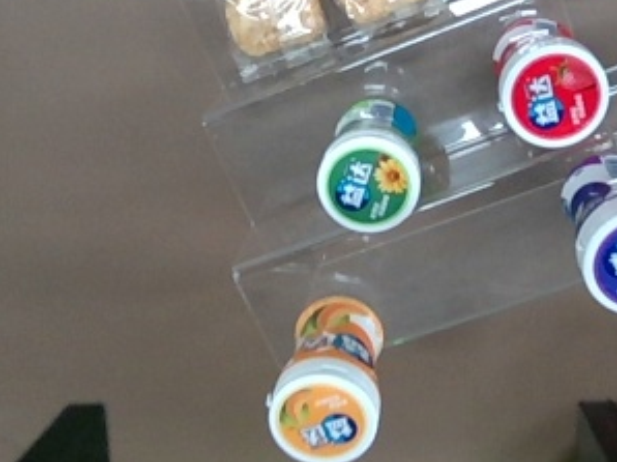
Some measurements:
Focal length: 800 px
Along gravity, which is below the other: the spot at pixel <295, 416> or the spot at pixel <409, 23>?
The one that's lower is the spot at pixel <409, 23>.
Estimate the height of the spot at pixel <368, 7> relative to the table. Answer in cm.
Measured up from the table, the spot at pixel <368, 7> is at 5.0 cm.
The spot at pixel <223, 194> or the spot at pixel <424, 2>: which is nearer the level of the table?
Of the spot at pixel <223, 194> and the spot at pixel <424, 2>, the spot at pixel <223, 194> is lower.
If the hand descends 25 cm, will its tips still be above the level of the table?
Yes
